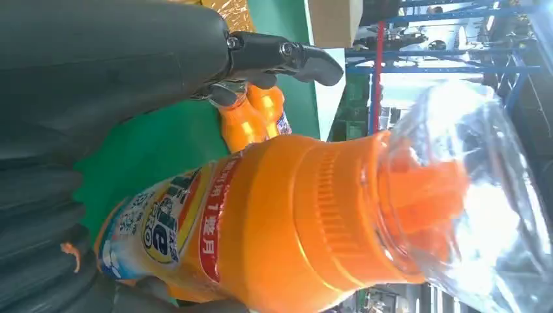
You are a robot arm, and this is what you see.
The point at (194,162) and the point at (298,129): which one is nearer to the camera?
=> point at (194,162)
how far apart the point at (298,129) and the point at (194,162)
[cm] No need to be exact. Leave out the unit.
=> 52
